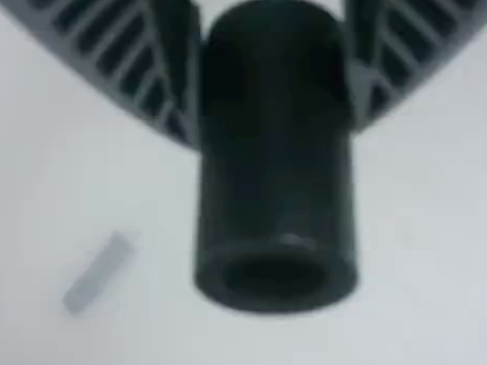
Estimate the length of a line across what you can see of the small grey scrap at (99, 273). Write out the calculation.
Actual span ≈ 4.9 cm
Edge pixels: (70, 311), (126, 239)
Span in pixels = sqrt((126 - 70)^2 + (311 - 239)^2) = 91 px
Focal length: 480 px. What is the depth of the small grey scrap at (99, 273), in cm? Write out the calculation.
Distance = focal length * actual span / span in pixels = 480 * 4.9 / 91 = 25.8 cm
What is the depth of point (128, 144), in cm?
25.0
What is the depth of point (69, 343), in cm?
26.1
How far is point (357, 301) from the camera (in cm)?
27.6
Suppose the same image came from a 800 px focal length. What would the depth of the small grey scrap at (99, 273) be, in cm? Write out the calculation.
Distance = focal length * actual span / span in pixels = 800 * 4.9 / 91 = 43.1 cm
